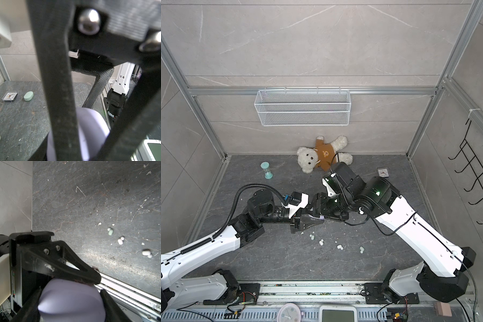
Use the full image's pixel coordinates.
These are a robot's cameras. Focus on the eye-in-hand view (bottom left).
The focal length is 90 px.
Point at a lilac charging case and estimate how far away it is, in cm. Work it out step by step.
Position in the image: (70, 304)
Opposite edges: (39, 300), (102, 300)
Span in the image = 102 - 39 = 63 px
Real span ≈ 5.5 cm
Distance = focal length · real span / span in the image = 90 · 5.5 / 63 = 7.9 cm
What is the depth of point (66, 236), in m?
0.483
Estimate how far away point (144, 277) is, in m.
0.311
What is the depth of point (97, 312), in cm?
7.7
